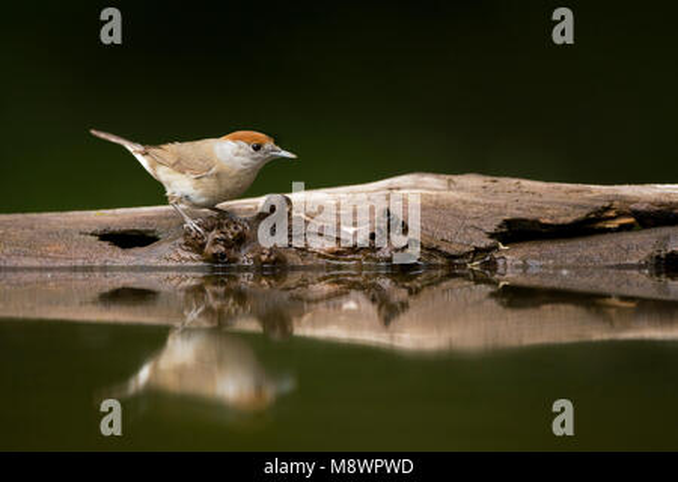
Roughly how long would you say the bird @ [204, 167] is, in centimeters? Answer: 13.3 centimeters
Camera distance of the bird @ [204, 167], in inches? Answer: 28.3 inches
